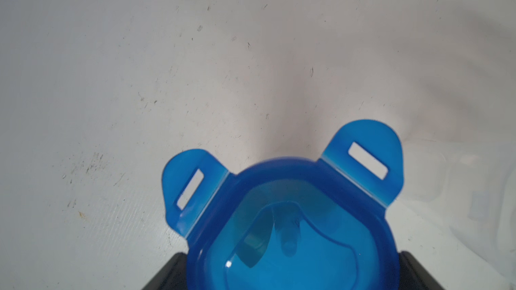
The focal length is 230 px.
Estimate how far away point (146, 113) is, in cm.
25.8
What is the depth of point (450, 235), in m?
0.259
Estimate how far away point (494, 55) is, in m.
0.260
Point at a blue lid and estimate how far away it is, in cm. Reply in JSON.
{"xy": [300, 275], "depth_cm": 9.8}
